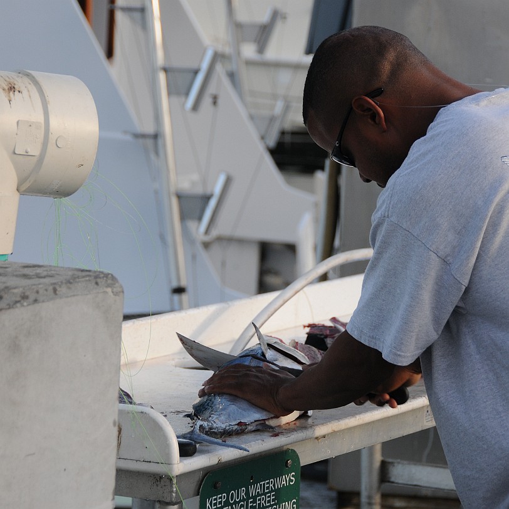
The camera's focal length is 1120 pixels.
From the lens, the black sunglasses @ <337, 144> is about 1.93 meters away.
